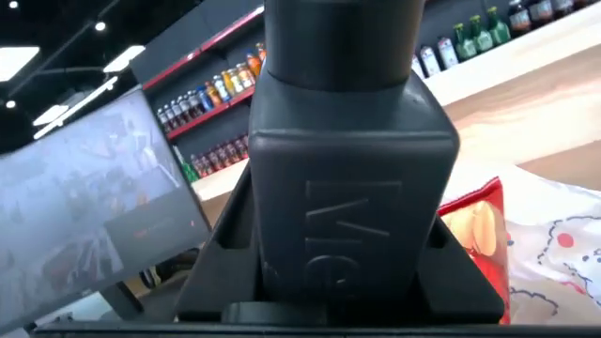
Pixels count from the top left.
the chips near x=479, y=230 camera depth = 19 cm.
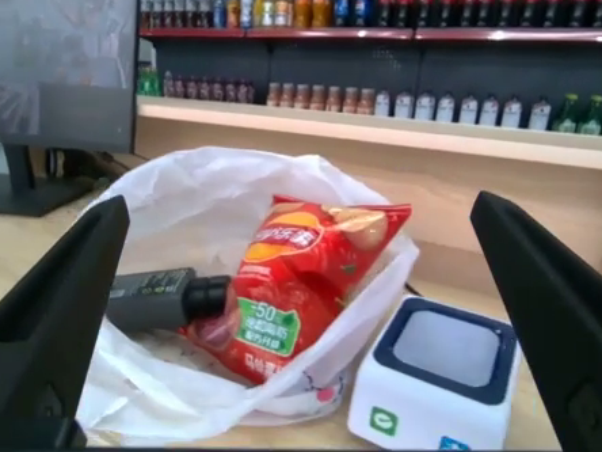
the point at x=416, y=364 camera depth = 31 cm.
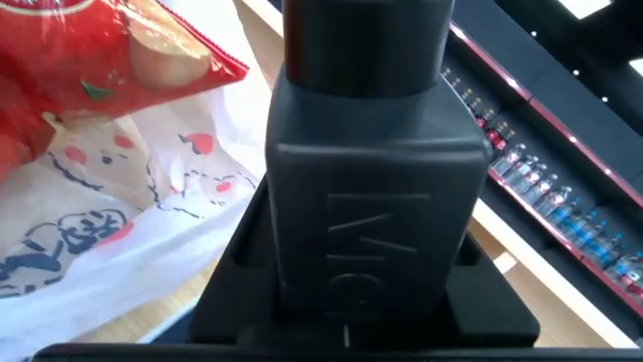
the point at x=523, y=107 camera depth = 162 cm.
